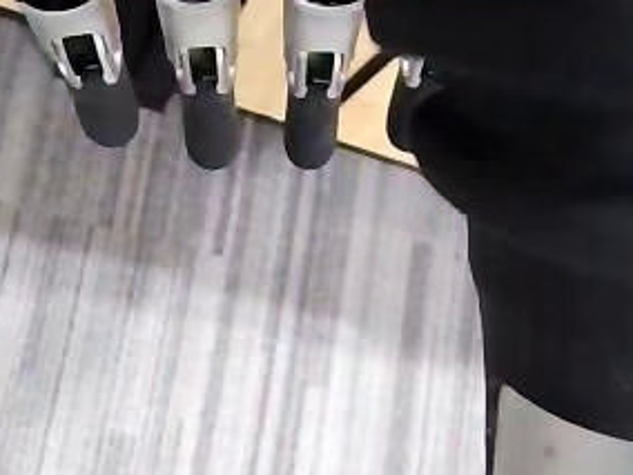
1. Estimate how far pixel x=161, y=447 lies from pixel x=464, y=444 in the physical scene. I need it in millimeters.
~354 millimetres
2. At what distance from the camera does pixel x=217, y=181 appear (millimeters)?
~694 millimetres
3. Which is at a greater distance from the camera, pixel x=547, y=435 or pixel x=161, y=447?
pixel x=161, y=447
